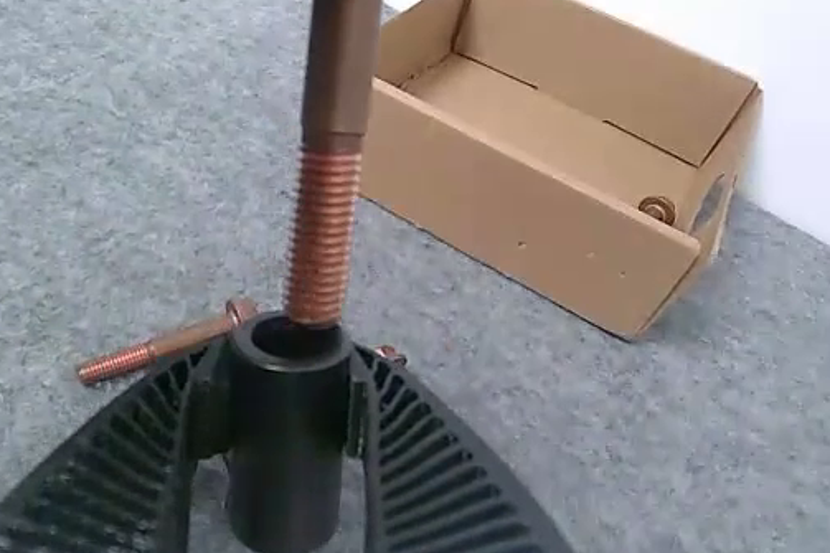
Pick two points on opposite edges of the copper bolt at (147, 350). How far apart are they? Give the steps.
Real span: about 7.5 cm
Edge pixels: (79, 380), (255, 304)
Span in the image = sqrt((255 - 79)^2 + (380 - 304)^2) = 192 px
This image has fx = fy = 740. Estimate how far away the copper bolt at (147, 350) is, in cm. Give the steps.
Distance = focal length * real span / span in the image = 740 * 7.5 / 192 = 28.9 cm
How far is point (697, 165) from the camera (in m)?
0.485
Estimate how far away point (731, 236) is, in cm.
44.6
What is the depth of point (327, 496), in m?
0.118
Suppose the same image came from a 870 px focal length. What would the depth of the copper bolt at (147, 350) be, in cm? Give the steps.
Distance = focal length * real span / span in the image = 870 * 7.5 / 192 = 34.0 cm
